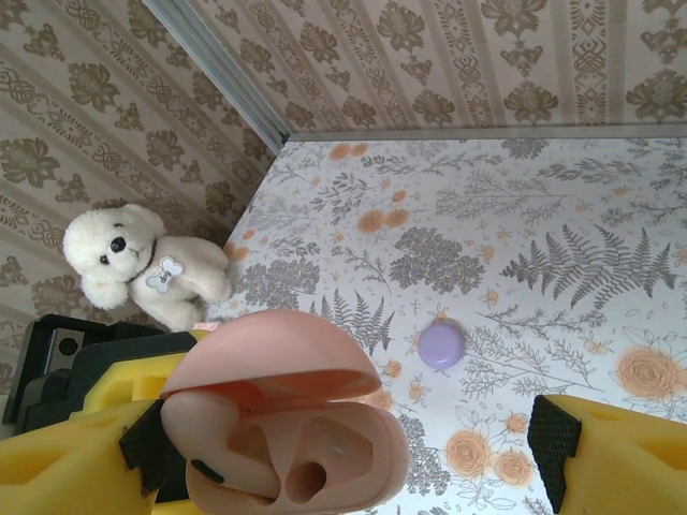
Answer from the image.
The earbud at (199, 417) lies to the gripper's left.
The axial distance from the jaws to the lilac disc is 292 mm.
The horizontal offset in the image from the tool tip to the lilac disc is 103 mm to the right.
